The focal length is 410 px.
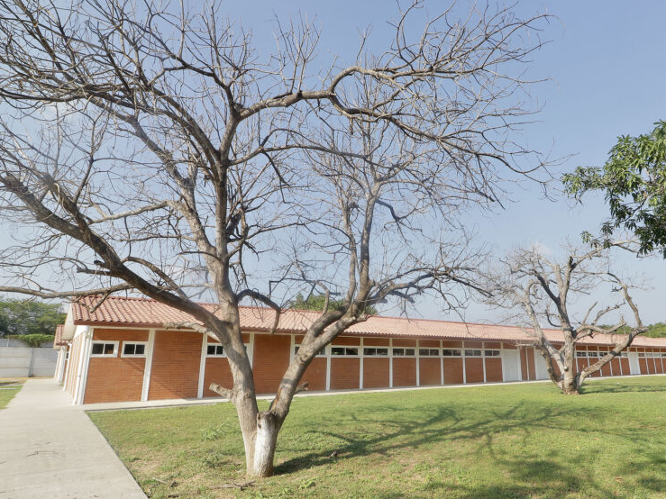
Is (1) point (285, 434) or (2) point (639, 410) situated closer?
(1) point (285, 434)

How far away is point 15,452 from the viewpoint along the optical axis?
767 centimetres

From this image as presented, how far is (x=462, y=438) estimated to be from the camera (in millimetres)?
7769

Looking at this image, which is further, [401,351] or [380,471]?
[401,351]

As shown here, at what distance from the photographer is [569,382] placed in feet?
52.8

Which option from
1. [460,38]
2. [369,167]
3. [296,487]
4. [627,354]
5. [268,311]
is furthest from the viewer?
[627,354]

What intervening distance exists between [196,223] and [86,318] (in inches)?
411

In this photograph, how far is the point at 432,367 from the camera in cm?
2381

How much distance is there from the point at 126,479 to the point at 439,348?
2100cm

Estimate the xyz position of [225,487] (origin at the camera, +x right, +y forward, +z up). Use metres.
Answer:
(-1.35, 5.28, -3.06)

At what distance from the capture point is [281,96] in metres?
5.00

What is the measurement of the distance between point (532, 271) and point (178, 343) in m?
14.9

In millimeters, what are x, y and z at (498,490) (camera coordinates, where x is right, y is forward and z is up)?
(2060, 4772, -2990)

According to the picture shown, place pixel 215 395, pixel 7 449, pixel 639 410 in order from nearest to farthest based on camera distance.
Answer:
pixel 7 449, pixel 639 410, pixel 215 395

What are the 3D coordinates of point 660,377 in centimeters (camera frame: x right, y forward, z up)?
(2596, 2970, -1019)

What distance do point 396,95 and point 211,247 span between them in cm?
343

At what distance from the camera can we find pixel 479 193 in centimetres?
510

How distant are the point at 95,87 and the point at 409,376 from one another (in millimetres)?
21864

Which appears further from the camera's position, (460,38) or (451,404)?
(451,404)

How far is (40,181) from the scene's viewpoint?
14.0ft

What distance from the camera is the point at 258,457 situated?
18.6ft

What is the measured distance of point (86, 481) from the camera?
5.79m

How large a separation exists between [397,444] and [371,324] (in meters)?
16.2
